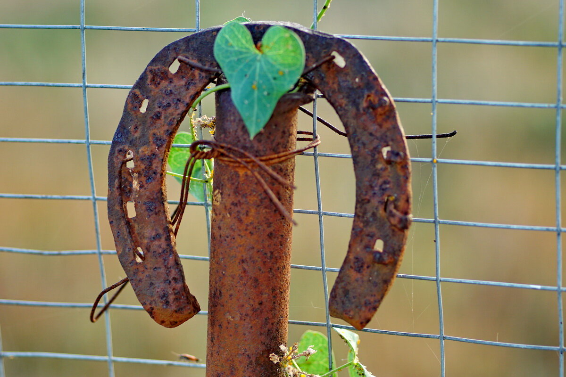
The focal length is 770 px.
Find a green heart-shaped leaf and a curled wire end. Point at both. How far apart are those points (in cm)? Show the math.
Green heart-shaped leaf: pixel (258, 69), depth ≈ 31.6 cm
Curled wire end: pixel (109, 302), depth ≈ 40.2 cm
Offset in the image plane ≈ 13.5 cm
Depth offset = 40.2 - 31.6 = 8.6 cm
Straight-line distance = √(offset in the image plane² + depth offset²) = √(13.5² + 8.6²) = 16.0 cm
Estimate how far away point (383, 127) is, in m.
0.326
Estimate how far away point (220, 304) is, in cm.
34.6
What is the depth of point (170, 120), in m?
0.347
